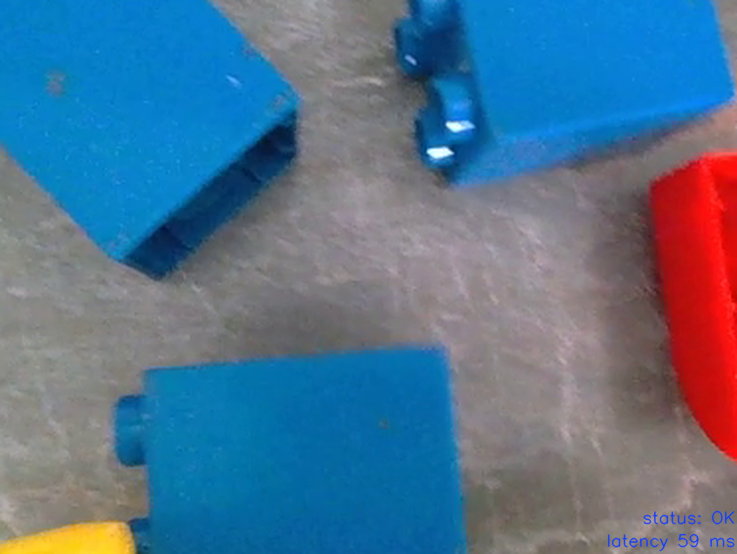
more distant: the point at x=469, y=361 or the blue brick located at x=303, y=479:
The point at x=469, y=361.
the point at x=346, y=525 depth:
9.9cm.
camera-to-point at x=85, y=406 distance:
12.7cm.
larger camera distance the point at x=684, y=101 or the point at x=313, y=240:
The point at x=313, y=240.
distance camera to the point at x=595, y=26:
10.8cm.
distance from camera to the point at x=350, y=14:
13.7cm.
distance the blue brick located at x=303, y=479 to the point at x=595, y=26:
7.4cm.
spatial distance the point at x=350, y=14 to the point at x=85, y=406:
7.9cm.
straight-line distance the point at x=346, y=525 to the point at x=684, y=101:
7.5cm.
